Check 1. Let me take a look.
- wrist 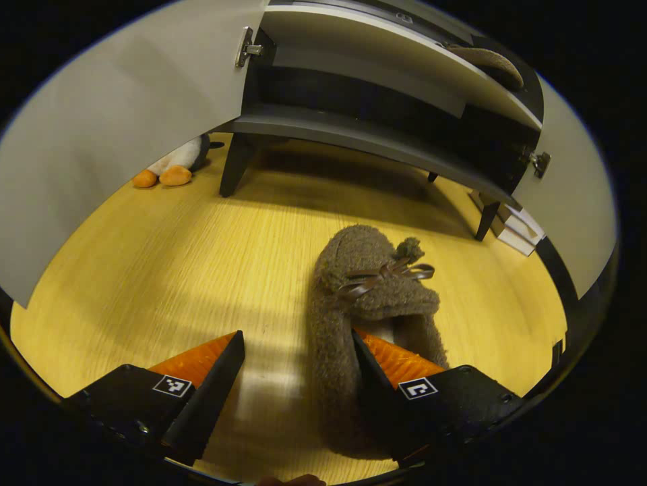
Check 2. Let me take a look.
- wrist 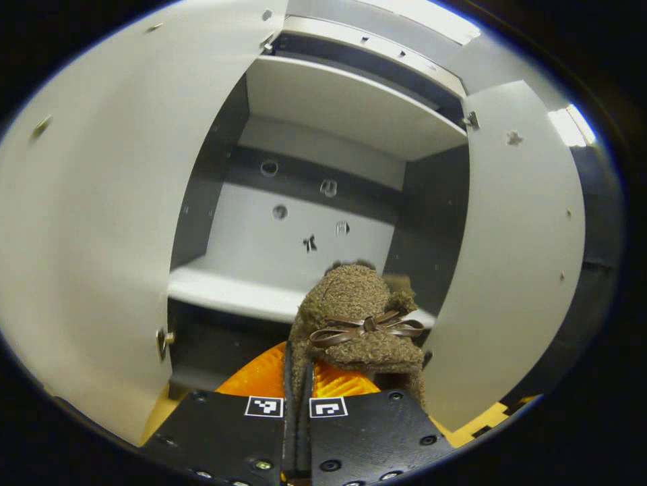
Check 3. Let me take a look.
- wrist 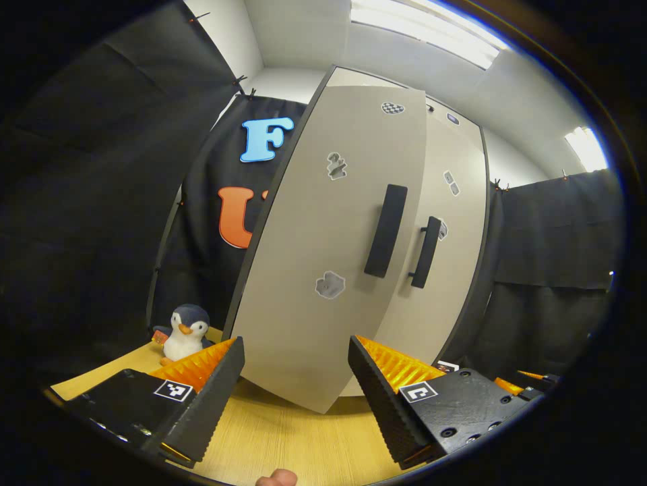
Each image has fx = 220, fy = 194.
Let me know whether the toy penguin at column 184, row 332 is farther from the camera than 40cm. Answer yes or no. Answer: yes
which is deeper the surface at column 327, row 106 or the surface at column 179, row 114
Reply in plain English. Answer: The surface at column 179, row 114 is further.
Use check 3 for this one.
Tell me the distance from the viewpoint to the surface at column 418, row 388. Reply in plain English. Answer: It's roughly 6.9cm from the lens.
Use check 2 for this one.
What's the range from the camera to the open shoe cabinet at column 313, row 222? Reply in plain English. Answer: It's about 55.4cm away.
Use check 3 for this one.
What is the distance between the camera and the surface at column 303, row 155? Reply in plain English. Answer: About 41.9cm.
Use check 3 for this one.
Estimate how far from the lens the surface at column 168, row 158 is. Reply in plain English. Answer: 74.7cm from the camera.
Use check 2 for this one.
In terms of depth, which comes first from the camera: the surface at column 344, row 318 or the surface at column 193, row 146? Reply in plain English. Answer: Should be the surface at column 344, row 318.
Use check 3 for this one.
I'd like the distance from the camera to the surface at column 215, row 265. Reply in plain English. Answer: Somewhere near 97.0cm.
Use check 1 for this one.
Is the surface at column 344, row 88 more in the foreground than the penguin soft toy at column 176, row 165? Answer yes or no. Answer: no
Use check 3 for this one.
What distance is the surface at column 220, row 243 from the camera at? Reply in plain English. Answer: The surface at column 220, row 243 sits about 98.2cm away.
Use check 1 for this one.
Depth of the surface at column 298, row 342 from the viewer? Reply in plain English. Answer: 16.3cm, roughly.
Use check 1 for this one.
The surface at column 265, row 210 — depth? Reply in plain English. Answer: Depth: 28.3cm.
